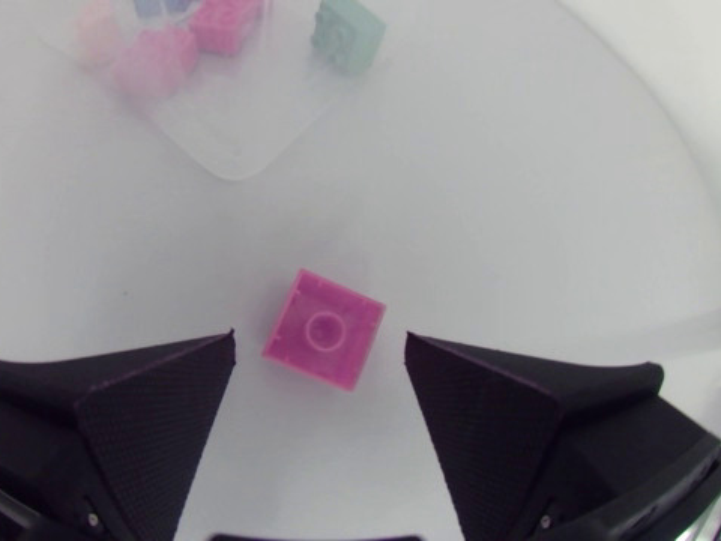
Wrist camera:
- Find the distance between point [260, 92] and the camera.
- Maybe 5.7 in.
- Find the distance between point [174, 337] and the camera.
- Maybe 4.4 in.
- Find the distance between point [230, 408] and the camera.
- Maybe 4.4 in.
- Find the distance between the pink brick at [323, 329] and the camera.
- Maybe 4.2 in.
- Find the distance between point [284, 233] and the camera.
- Maybe 5.2 in.
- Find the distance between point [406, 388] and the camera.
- Maybe 5.2 in.
